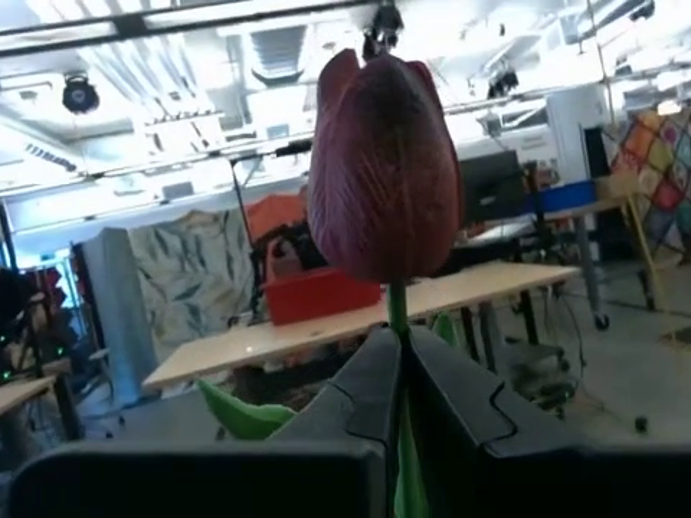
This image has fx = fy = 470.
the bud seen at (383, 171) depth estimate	0.10 m
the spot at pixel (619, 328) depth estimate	3.42 m
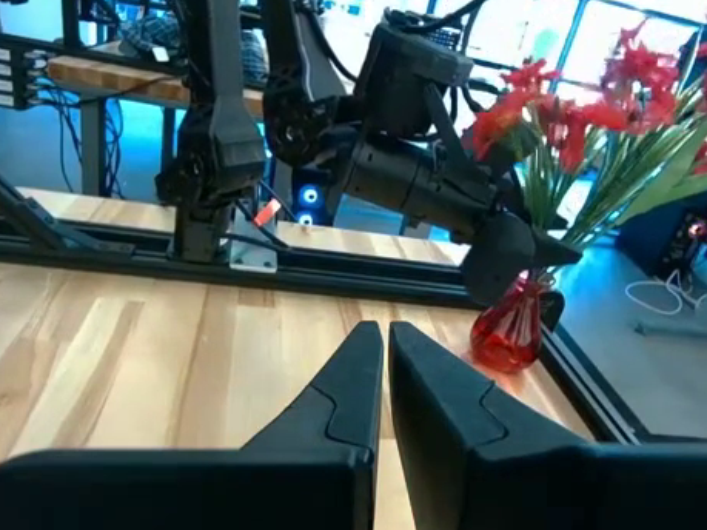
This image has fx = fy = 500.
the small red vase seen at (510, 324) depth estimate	0.49 m
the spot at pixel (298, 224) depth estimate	0.70 m
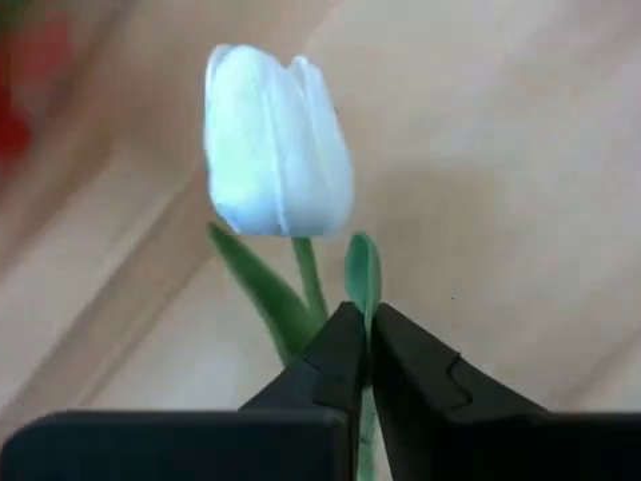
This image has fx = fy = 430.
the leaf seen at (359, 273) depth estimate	0.15 m
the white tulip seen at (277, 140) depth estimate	0.09 m
